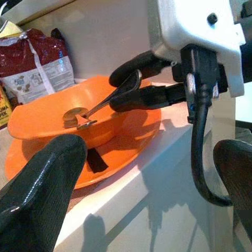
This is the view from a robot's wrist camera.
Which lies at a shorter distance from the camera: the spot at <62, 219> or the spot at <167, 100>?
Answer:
It's the spot at <62, 219>.
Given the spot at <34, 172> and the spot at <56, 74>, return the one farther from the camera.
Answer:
The spot at <56, 74> is further.
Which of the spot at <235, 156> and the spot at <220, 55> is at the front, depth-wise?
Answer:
The spot at <235, 156>, by the look of it.
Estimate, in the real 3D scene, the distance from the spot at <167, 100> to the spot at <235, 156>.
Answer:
Around 11 centimetres, point to point.
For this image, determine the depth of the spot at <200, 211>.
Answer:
41 centimetres.
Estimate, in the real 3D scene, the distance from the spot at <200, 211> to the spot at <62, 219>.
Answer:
Around 39 centimetres.
